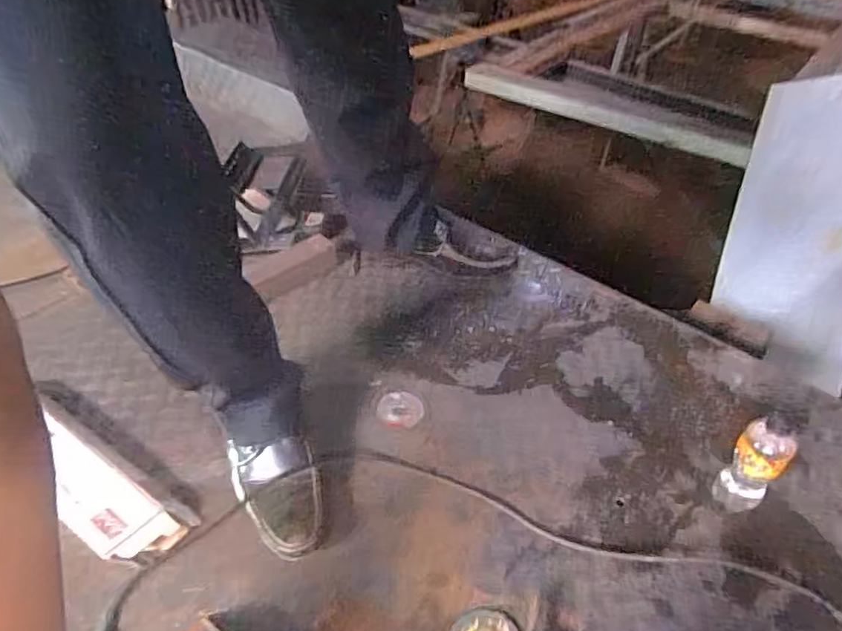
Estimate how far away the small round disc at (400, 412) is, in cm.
84.9
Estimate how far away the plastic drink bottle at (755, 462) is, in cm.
72.2
